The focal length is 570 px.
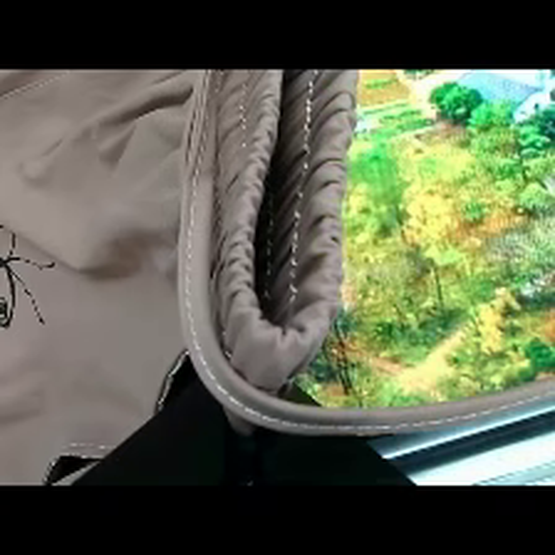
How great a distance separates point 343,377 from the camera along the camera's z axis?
0.315 m

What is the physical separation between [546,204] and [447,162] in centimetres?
5.4

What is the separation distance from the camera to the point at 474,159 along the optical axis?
0.970 ft

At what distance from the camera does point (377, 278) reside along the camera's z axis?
0.308 metres

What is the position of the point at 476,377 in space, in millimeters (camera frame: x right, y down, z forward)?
(126, 37, 304)

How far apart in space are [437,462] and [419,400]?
0.037 metres

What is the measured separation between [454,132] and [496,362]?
0.404ft

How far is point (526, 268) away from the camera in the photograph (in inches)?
11.64

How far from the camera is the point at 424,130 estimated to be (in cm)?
29.9

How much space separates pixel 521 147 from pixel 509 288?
7.2 centimetres

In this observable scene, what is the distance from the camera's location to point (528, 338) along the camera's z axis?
0.298 meters

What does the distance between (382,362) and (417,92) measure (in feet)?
0.473

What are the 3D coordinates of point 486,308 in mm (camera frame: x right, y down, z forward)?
(130, 0, 300)

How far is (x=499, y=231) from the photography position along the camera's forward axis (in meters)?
0.296

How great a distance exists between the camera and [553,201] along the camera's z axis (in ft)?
0.954

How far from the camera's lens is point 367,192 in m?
0.305

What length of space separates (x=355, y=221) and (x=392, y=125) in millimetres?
54

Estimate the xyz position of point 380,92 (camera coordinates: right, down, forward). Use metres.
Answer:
(0.074, -0.114, 0.301)
